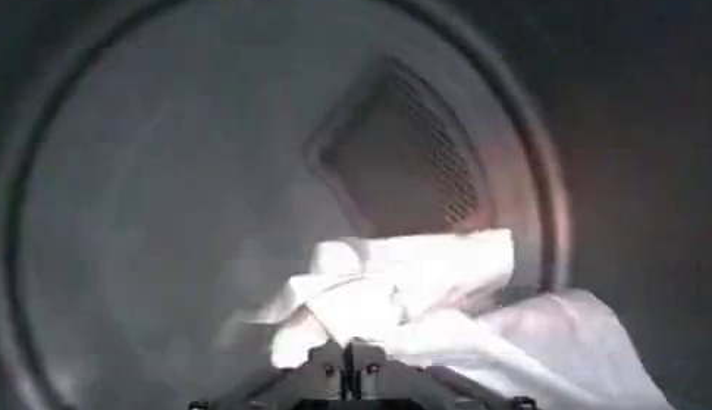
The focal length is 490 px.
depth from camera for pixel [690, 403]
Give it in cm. It's 40.4 cm away.
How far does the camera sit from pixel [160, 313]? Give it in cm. Its depth is about 52.7 cm.
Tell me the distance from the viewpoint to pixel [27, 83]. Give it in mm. Roughly 435 mm from the viewpoint.
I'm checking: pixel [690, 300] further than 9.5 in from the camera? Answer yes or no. Yes.
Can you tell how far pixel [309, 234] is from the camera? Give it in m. Depth: 0.542 m.
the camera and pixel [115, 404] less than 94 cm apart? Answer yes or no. Yes.
